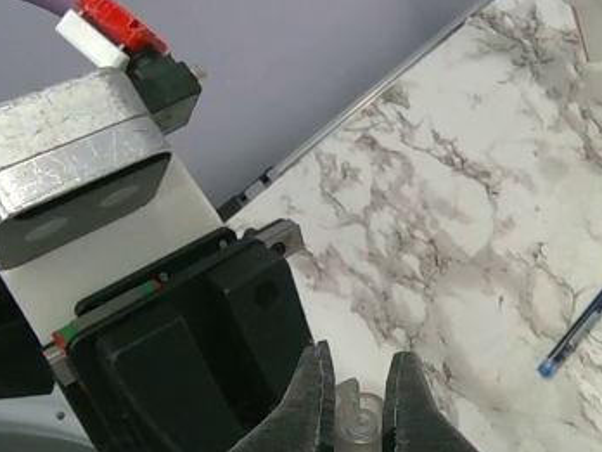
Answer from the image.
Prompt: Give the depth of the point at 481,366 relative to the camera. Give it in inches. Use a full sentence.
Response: In this image, the depth of the point at 481,366 is roughly 19.0 inches.

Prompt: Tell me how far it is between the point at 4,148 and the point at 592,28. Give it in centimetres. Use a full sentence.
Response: In the real scene, the point at 4,148 and the point at 592,28 are separated by 44.6 centimetres, point to point.

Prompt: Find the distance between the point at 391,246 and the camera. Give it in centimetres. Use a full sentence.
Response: The depth of the point at 391,246 is 57.7 centimetres.

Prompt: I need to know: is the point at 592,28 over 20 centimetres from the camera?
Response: Yes

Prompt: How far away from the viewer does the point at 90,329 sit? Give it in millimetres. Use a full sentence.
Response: The distance from the camera to the point at 90,329 is 178 millimetres.

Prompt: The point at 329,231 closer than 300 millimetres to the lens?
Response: No

